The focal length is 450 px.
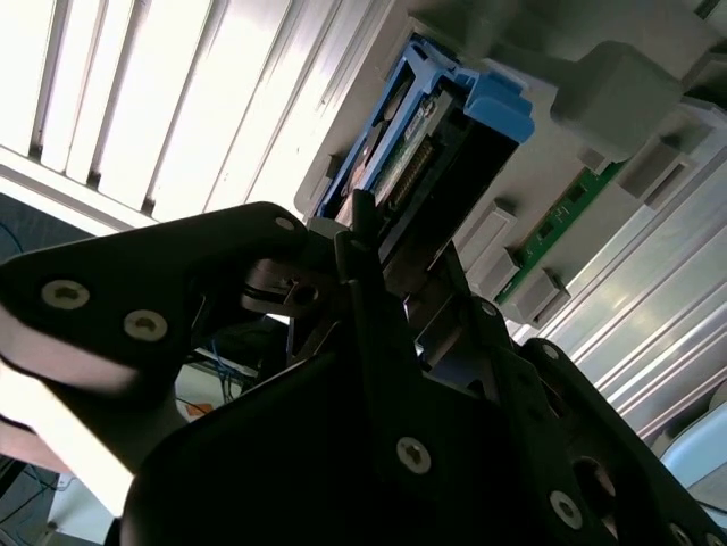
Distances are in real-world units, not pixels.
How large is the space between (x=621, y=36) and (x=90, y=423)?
30.3cm

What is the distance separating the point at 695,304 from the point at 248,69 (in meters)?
0.369

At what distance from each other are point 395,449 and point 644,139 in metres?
0.134

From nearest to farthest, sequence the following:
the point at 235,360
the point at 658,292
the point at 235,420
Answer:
the point at 235,420 → the point at 658,292 → the point at 235,360

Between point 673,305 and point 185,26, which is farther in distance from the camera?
point 673,305

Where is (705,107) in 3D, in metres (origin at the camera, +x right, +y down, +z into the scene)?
(0.183, -0.087, 0.237)

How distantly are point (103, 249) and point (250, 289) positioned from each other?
0.113 feet

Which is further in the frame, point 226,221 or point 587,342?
point 587,342

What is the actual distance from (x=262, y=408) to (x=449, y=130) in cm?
9.0

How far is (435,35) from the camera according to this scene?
24.7cm

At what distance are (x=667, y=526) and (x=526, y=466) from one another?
0.107ft

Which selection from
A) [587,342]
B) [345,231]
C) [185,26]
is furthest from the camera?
[587,342]

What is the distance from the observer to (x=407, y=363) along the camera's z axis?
3.29 inches

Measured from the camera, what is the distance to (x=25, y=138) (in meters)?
0.300

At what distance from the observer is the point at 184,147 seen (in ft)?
0.986

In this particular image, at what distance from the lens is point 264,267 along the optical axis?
0.343 ft

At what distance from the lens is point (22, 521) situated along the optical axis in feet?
6.148

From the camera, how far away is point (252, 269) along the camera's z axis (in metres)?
0.104

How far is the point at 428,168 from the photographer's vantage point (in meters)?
0.127

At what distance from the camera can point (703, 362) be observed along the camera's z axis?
1.229 ft

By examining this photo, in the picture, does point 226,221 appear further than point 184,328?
Yes

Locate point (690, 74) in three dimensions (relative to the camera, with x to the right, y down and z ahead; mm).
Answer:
(188, -113, 256)

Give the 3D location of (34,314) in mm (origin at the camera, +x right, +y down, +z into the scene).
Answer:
(-47, 6, 63)
